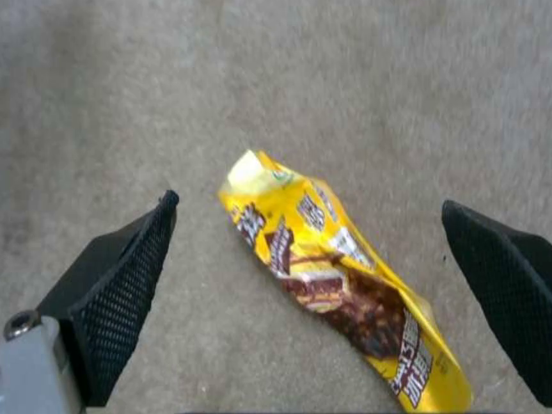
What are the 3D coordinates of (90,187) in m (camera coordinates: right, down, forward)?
(-0.167, -0.013, 0.288)

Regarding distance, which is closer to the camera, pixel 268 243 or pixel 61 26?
pixel 268 243

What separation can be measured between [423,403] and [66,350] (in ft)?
0.691

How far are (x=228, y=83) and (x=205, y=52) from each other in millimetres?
36

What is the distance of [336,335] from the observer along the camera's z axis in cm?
22.9

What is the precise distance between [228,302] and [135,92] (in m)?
0.180

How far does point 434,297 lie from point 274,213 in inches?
4.89

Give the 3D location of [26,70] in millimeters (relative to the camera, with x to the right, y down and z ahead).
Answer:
(-255, -105, 331)

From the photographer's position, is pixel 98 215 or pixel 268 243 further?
pixel 98 215

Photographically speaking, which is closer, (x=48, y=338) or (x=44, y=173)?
(x=48, y=338)

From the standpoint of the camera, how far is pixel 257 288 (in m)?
0.246

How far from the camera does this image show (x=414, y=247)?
227mm

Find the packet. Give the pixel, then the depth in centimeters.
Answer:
(338, 286), 22.8 centimeters

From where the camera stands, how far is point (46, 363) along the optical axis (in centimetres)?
6.3

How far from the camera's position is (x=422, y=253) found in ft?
0.741

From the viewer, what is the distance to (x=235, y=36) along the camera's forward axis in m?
0.304

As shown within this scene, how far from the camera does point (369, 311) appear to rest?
221mm

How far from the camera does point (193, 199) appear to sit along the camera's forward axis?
272 mm
